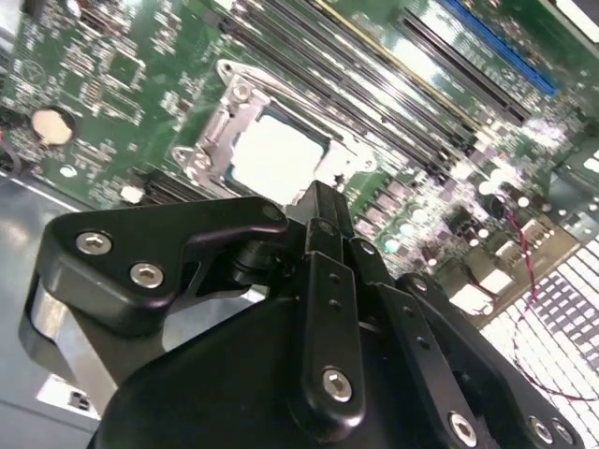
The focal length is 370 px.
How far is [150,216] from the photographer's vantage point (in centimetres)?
8.5

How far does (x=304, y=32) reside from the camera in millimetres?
184

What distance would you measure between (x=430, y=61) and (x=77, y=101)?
0.632ft

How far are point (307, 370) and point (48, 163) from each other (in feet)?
0.745

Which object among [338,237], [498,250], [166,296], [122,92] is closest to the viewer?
[166,296]

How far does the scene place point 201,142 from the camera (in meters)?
0.210

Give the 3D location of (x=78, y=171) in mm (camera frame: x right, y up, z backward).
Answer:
(-134, 31, -223)

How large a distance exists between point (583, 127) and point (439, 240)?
10.3 cm

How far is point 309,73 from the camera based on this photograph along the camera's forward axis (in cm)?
19.4

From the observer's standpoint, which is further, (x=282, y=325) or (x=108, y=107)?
(x=108, y=107)

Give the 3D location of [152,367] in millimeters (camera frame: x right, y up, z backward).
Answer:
(-24, -24, -60)

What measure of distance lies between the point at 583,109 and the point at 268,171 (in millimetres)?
174

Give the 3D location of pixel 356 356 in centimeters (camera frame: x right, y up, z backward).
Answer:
(1.1, -2.6, -7.1)

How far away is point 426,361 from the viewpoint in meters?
0.077

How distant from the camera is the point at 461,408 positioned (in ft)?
0.229

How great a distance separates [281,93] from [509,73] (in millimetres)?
123

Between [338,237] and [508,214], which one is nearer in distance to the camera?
[338,237]

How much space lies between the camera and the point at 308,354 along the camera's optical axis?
0.218 feet

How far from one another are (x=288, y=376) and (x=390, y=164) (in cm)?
17.6

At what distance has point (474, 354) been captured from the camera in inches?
3.78

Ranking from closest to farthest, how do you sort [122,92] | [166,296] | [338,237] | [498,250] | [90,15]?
[166,296], [338,237], [90,15], [122,92], [498,250]

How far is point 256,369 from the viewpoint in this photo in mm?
67
